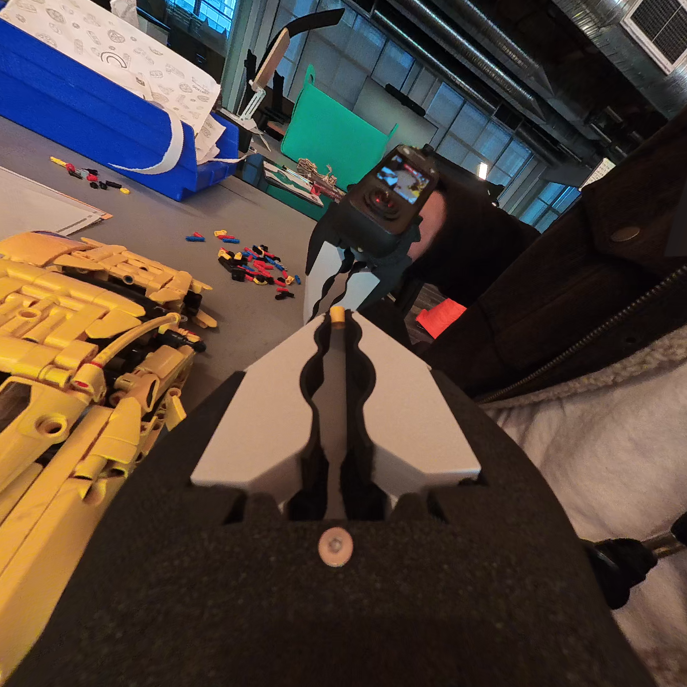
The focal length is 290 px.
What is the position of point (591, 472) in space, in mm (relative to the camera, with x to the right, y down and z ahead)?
(152, 79, 180)

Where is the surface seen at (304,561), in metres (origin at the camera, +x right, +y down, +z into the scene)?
(-0.006, 0.035, 0.048)

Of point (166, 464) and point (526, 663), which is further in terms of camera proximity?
point (166, 464)

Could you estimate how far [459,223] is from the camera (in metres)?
0.313

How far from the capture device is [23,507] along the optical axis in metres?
0.097

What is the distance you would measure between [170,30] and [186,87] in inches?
231.94

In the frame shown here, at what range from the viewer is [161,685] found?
0.121 feet

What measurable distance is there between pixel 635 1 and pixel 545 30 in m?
2.043

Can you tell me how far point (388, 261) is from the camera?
26.4 cm

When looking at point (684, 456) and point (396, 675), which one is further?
point (684, 456)

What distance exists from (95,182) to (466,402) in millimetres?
468

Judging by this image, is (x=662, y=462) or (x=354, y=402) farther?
(x=354, y=402)

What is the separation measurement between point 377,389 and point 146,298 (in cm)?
18.5

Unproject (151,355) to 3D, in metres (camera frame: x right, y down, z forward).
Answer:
(-0.111, 0.007, 0.170)

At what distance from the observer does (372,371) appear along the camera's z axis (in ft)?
0.317

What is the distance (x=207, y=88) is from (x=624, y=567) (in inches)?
28.95

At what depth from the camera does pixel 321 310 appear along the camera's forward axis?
38.5 cm

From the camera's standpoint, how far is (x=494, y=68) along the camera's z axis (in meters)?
4.629

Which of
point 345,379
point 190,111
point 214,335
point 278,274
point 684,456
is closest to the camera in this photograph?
point 684,456

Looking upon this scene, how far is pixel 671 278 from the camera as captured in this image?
0.559 feet

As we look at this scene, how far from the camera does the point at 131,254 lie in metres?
0.235

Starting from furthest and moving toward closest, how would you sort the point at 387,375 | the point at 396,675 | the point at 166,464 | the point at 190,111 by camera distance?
1. the point at 190,111
2. the point at 387,375
3. the point at 166,464
4. the point at 396,675

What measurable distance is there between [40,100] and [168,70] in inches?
7.43
